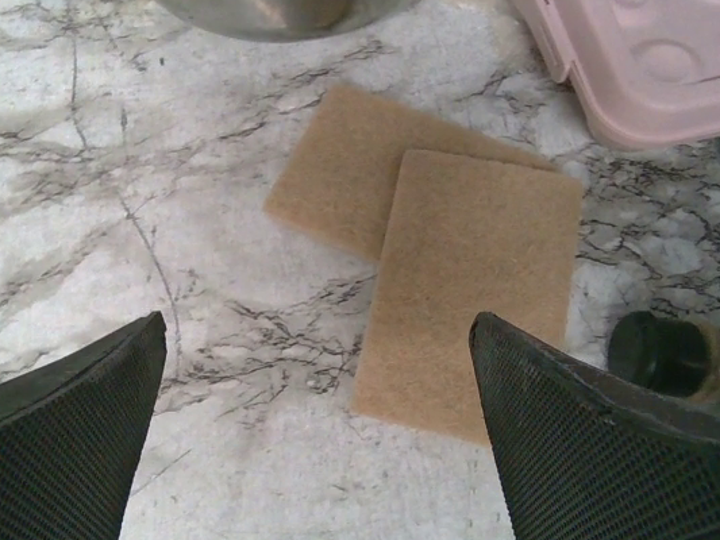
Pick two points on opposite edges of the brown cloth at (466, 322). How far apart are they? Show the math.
True span ≈ 14.7 cm
Edge pixels: (444, 433), (500, 163)
Span in the image = sqrt((500 - 444)^2 + (433 - 163)^2) = 276 px
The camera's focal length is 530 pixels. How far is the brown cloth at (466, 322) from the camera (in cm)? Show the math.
Distance from the camera = focal length * true span / span in the image = 530 * 14.7 / 276 = 28.2 cm
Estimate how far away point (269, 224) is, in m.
0.31
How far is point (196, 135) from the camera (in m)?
0.34
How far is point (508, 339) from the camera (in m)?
0.12
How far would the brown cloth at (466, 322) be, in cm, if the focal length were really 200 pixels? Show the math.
Distance from the camera = focal length * true span / span in the image = 200 * 14.7 / 276 = 10.7 cm
